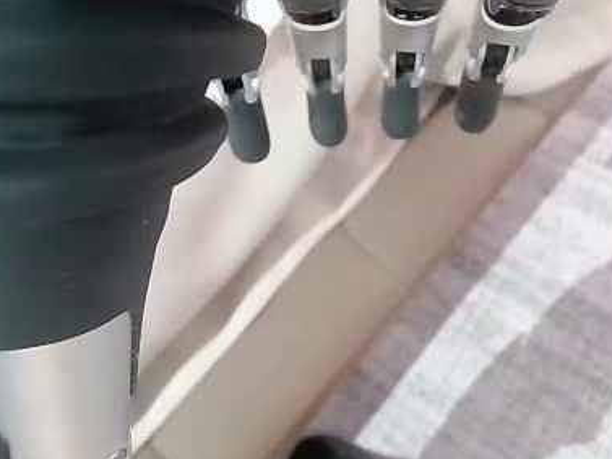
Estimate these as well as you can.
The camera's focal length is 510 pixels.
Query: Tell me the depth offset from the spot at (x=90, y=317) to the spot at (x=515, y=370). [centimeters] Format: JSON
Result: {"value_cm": 55.7}
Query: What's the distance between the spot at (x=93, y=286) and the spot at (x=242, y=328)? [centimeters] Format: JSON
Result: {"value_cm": 36.9}
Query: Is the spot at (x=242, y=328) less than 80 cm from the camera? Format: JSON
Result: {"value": true}
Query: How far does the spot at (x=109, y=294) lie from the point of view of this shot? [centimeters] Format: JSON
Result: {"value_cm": 6.8}
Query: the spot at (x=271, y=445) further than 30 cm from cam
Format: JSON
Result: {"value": true}
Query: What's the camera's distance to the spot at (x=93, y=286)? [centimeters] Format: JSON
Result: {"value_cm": 6.5}
